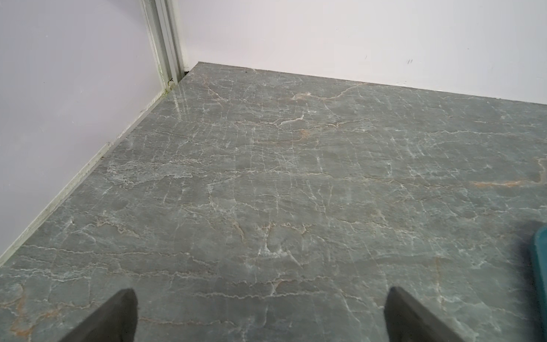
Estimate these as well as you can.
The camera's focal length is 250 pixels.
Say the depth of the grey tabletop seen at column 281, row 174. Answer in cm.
27.1
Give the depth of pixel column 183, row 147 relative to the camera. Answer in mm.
290
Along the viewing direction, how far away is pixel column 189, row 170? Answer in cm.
26.7
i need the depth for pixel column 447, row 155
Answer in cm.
30.3
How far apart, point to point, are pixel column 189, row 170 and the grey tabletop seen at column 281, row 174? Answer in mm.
101
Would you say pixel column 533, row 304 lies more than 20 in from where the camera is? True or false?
false
